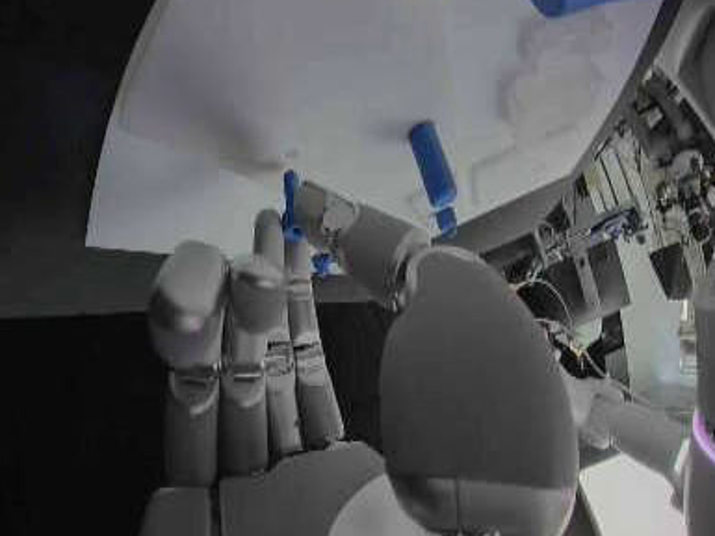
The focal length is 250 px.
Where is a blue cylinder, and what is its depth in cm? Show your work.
Location: (428, 153)
Edge pixels: (417, 124), (447, 204)
Size in pixels = sqrt((447 - 417)**2 + (204 - 124)**2) = 85 px
Actual size ~ 4.2 cm
Depth = focal length * actual size / size in pixels = 250 * 4.2 / 85 = 12.4 cm
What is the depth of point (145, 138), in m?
0.07
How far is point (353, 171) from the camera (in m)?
0.16
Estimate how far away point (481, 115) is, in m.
0.14
